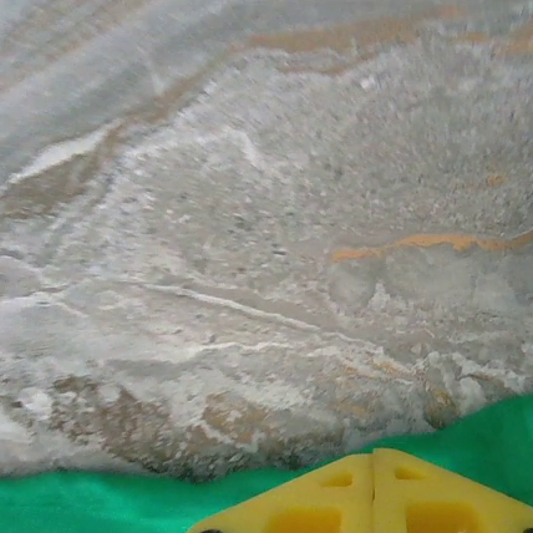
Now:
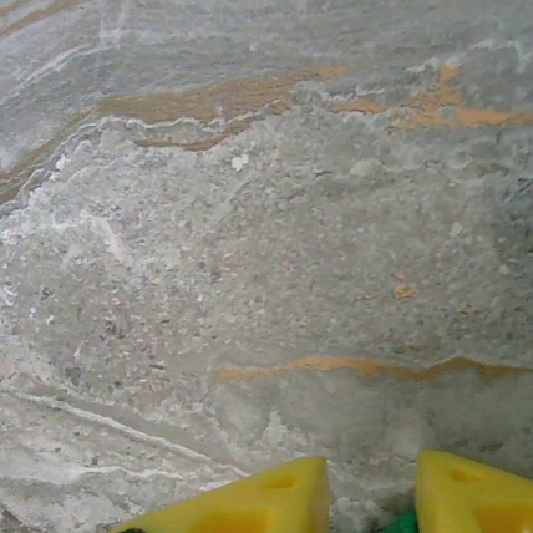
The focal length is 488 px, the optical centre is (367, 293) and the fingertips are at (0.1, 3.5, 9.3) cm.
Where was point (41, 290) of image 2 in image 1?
[179, 194]
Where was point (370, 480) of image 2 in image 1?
[458, 335]
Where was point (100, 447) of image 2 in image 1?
[218, 327]
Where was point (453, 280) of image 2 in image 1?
out of view
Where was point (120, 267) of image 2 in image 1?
[254, 171]
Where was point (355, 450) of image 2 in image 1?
[447, 310]
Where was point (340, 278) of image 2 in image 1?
[444, 171]
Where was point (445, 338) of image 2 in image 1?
[526, 214]
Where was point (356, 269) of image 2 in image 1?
[458, 164]
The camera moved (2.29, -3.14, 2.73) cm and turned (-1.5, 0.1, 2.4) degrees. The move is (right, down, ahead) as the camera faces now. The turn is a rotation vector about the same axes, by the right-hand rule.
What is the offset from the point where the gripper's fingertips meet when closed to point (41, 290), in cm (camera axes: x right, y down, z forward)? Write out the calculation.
Same point in image 1: (179, 194)
Lens distortion: small
With the camera's turn undone = (179, 194) rotated by (1.5, -0.1, -2.4) degrees = (173, 189)
Disparity in x = 173 - 41 = 132 px
Pixels from centre = 173 - 367 = -194 px
Depth = (focal length · move right - pixels from centre · move ahead) / disparity = (488 · 2.29 - (-194) · 2.73) / 132 = (1117.52 - (-529.62)) / 132 = 1647.14 / 132 = 12.5 cm
Right of the camera ≈ -8.5 cm
Down from the camera ≈ -0.1 cm
Offset = (right, down, depth) - fingertips = (-8.5, -0.1, 12.5) - (0.1, 3.5, 9.3) = (-8.6, -3.6, 3.2) cm
Is that point where the fingertips would close? no
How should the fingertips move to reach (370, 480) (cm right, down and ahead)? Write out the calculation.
Same point in image 1: (458, 335)
Lens distortion: small
With the camera's turn undone = (458, 335) rotated by (1.5, -0.1, -2.4) degrees = (458, 318)
Disparity in y = 318 - 480 = -162 px
Pixels from centre = 318 - 293 = 25 px
Depth = (focal length · move down - pixels from centre · move ahead) / disparity = (488 · (-3.14) - 25 · 2.73) / (-162) = (-1532.32 - 68.25) / (-162) = -1600.57 / (-162) = 9.9 cm
Right of the camera = (x - centre x) · depth / focal length = (370 - 367) · 9.9 / 488 = 0.1 cm
Down from the camera = (y - centre y) · depth / focal length = (480 - 293) · 9.9 / 488 = 3.8 cm
Offset = (right, down, depth) - fingertips = (0.1, 3.8, 9.9) - (0.1, 3.5, 9.3) = (0.0, 0.3, 0.6) cm
Is that point where the fingertips would close? yes
